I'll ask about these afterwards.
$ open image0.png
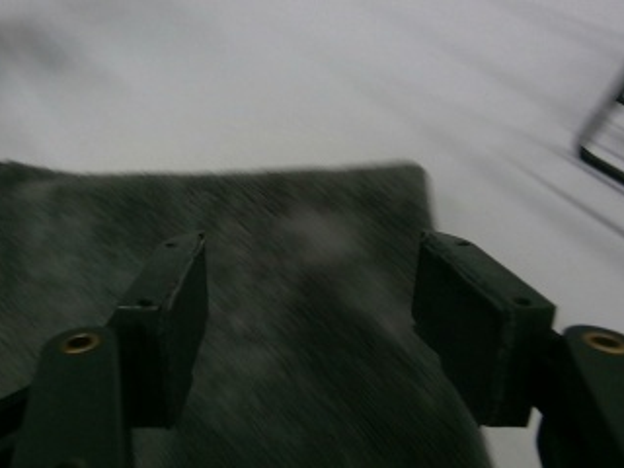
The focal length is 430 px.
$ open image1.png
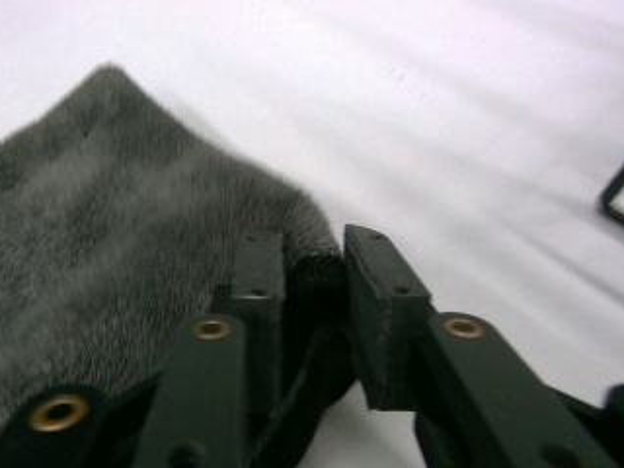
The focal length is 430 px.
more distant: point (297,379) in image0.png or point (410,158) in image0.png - point (410,158) in image0.png
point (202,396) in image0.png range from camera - 12 centimetres
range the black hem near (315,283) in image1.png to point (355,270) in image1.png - 1 centimetre
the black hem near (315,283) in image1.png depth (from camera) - 9 centimetres
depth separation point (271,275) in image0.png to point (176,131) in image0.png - 6 centimetres
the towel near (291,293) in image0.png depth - 15 centimetres
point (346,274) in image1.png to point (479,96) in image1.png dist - 13 centimetres
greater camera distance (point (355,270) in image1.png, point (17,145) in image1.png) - point (17,145) in image1.png
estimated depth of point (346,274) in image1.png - 9 centimetres
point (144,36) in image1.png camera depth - 23 centimetres
